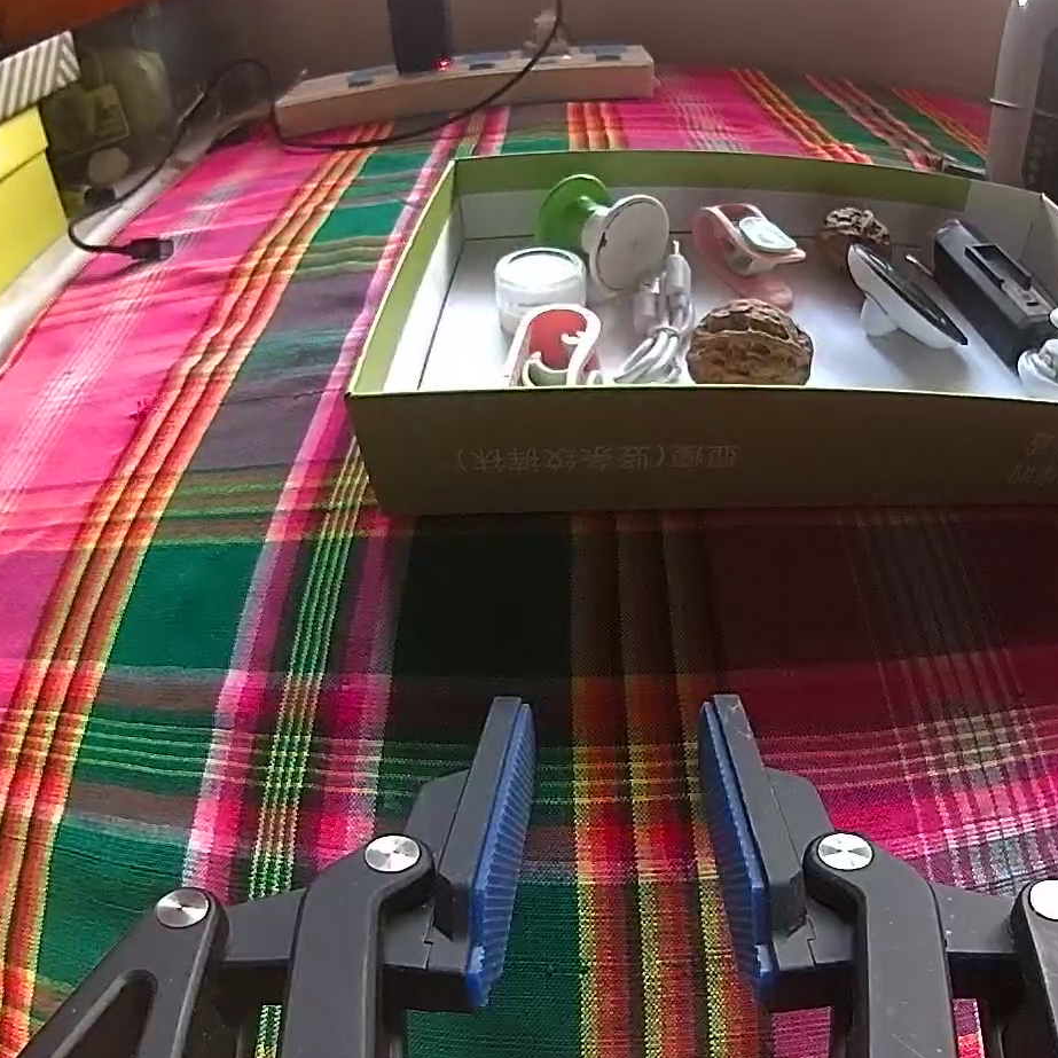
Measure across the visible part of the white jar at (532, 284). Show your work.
True span: about 2.9 cm
Opposite edges: (496, 301), (584, 262)
Apparent span = sqrt((584 - 496)^2 + (301 - 262)^2) = 96 px
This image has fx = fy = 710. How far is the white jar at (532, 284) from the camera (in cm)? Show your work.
Depth = focal length * true span / apparent span = 710 * 2.9 / 96 = 21.4 cm
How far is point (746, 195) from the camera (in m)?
0.239
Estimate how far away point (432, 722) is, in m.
0.130
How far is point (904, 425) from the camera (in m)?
0.140
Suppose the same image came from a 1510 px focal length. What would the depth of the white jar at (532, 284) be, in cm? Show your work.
Depth = focal length * true span / apparent span = 1510 * 2.9 / 96 = 45.6 cm
